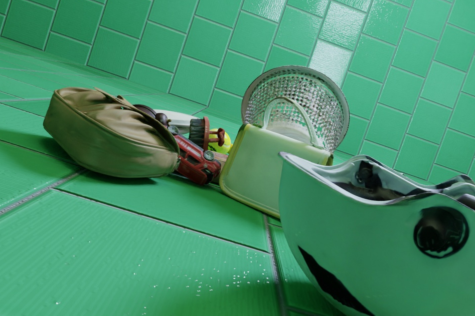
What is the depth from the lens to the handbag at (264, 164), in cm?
72.1
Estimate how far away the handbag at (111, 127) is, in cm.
65.9
